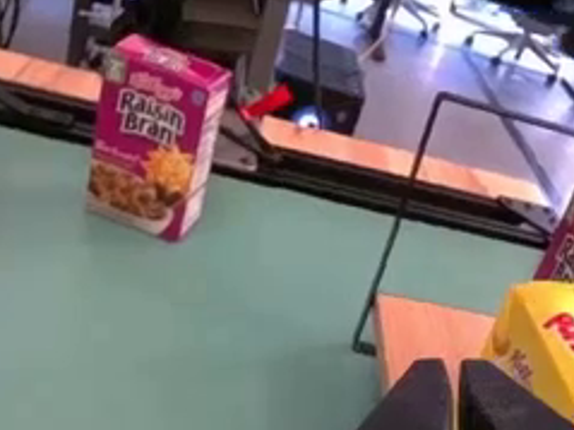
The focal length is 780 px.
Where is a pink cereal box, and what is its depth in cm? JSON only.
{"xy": [166, 85], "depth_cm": 50.3}
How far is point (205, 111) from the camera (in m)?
0.51
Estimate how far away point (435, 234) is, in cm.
69.1
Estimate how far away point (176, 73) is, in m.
0.50
